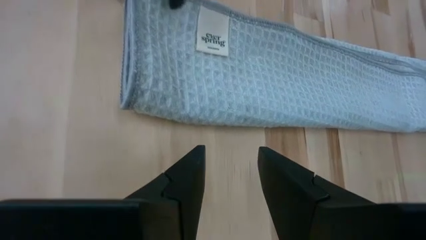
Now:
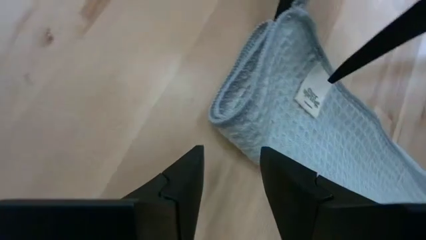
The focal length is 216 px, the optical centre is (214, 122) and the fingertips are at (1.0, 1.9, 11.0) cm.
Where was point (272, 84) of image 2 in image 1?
[161, 48]
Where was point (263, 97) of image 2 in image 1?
[150, 64]
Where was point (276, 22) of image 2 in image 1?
out of view
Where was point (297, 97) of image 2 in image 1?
[199, 47]
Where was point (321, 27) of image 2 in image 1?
out of view
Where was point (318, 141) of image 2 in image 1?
[241, 75]
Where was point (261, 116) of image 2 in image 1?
[159, 80]
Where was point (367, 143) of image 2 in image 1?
[293, 52]
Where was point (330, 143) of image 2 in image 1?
[255, 70]
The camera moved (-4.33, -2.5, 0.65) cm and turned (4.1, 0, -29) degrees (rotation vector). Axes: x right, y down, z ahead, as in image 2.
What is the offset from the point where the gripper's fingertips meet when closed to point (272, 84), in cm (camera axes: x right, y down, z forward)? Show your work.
Same point in image 1: (161, 48)
Lens distortion: small
Without the rotation = (161, 48) rotated by (-4.1, 0, 29) degrees = (200, 48)
Parallax in x = 200 - 272 = -72 px
Pixels from centre = 200 - 214 = -14 px
Depth = (focal length * move right - pixels from centre * move ahead) / parallax = (216 * (-4.33) - (-14) * 0.65) / (-72) = (-935.28 - (-9.1)) / (-72) = -926.18 / (-72) = 12.9 cm
Right of the camera = (x - centre x) * depth / focal length = (272 - 214) * 12.9 / 216 = 3.5 cm
Down from the camera = (y - centre y) * depth / focal length = (84 - 122) * 12.9 / 216 = -2.3 cm
From the fingertips = (right, down, depth) - fingertips = (3.5, -2.3, 12.9) - (1.0, 1.9, 11.0) = (2.5, -4.2, 1.9) cm
Between the fingers? no
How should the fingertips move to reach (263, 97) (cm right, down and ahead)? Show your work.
Same point in image 1: (150, 64)
Lens distortion: small
Without the rotation = (150, 64) rotated by (-4.1, 0, 29) degrees = (183, 57)
Parallax in x = 183 - 263 = -80 px
Pixels from centre = 183 - 214 = -31 px
Depth = (focal length * move right - pixels from centre * move ahead) / parallax = (216 * (-4.33) - (-31) * 0.65) / (-80) = (-935.28 - (-20.15)) / (-80) = -915.13 / (-80) = 11.4 cm
Right of the camera = (x - centre x) * depth / focal length = (263 - 214) * 11.4 / 216 = 2.6 cm
Down from the camera = (y - centre y) * depth / focal length = (97 - 122) * 11.4 / 216 = -1.3 cm
From the fingertips = (right, down, depth) - fingertips = (2.6, -1.3, 11.4) - (1.0, 1.9, 11.0) = (1.6, -3.2, 0.4) cm
Between the fingers? no
